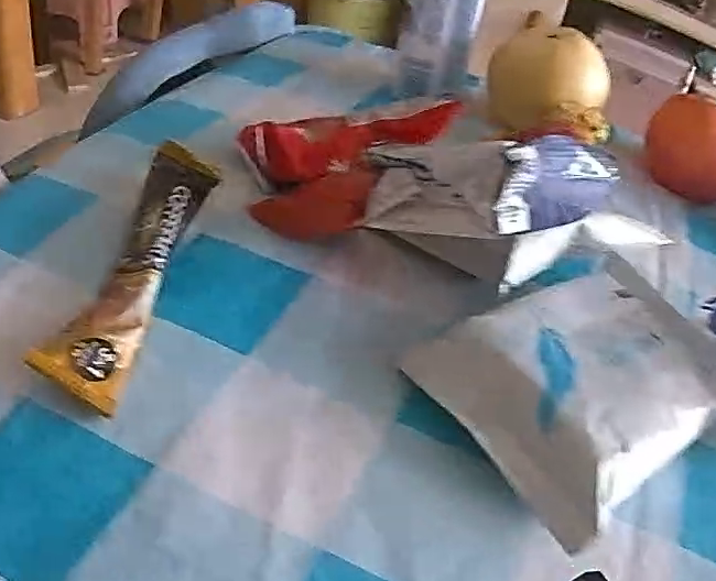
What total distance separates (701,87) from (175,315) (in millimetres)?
1331

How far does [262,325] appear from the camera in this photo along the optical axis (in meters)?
0.253

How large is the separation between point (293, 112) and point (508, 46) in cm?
14.9

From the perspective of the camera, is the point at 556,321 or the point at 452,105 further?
the point at 452,105

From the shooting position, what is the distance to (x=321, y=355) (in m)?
0.245

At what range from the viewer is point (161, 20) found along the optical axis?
1.747 m

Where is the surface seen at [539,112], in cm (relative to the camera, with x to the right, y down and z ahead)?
(11.6, -11.5, 41.4)

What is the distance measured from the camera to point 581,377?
22.5cm

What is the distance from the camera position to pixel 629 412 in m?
0.219

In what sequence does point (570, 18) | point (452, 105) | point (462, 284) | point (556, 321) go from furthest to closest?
point (570, 18)
point (452, 105)
point (462, 284)
point (556, 321)

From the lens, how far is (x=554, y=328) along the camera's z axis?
24.5cm

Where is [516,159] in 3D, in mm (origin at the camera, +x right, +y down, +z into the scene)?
(51, -43, 212)

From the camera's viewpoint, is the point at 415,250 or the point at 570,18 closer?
the point at 415,250

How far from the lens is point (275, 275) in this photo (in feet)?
0.907

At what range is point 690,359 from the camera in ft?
0.827

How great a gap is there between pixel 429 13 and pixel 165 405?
1.025 ft

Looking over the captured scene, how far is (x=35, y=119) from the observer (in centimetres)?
131.5

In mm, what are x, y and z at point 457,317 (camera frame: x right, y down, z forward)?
(41, 10, 276)

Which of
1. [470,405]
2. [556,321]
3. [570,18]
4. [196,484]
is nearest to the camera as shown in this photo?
[196,484]

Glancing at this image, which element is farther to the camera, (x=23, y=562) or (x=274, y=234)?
(x=274, y=234)

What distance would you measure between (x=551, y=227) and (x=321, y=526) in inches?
5.59

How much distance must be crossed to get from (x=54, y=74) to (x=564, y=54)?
1452mm

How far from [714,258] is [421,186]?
23.4cm
